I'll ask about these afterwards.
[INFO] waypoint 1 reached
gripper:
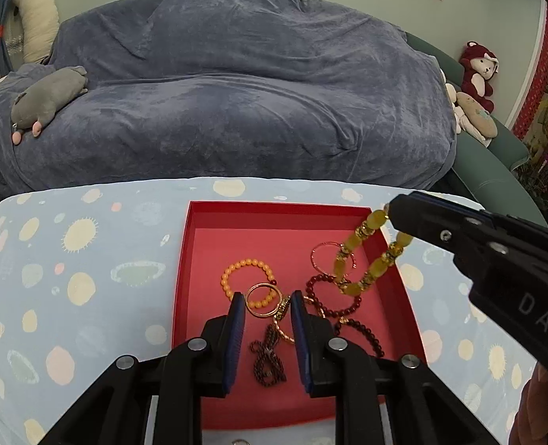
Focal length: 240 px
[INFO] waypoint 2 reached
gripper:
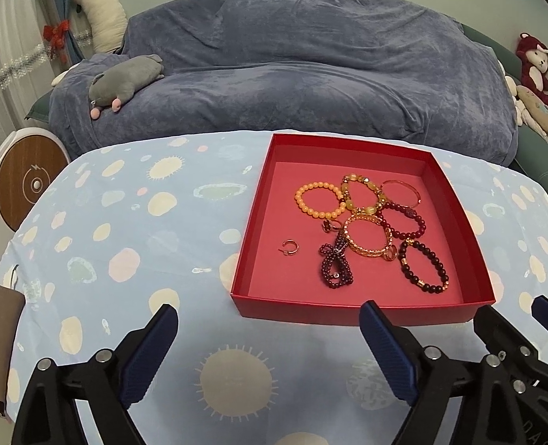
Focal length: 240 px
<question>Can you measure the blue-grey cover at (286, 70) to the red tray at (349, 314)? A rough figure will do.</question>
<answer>Roughly 38 in.</answer>
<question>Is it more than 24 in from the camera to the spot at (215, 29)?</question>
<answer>Yes.</answer>
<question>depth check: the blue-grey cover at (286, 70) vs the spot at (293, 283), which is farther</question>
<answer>The blue-grey cover at (286, 70).</answer>
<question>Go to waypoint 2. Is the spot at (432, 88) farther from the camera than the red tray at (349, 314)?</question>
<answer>Yes.</answer>
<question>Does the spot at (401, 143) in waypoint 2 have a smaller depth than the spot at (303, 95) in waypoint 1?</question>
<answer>Yes.</answer>
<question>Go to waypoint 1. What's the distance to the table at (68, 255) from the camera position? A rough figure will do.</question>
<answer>Roughly 10 in.</answer>
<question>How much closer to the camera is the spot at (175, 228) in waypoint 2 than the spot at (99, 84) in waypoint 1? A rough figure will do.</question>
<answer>22 in.</answer>
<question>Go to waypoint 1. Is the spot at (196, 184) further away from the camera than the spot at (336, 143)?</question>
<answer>No.</answer>
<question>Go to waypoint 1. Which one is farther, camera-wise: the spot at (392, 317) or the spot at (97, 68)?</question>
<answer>The spot at (97, 68).</answer>
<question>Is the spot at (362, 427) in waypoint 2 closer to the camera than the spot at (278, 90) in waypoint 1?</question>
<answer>Yes.</answer>
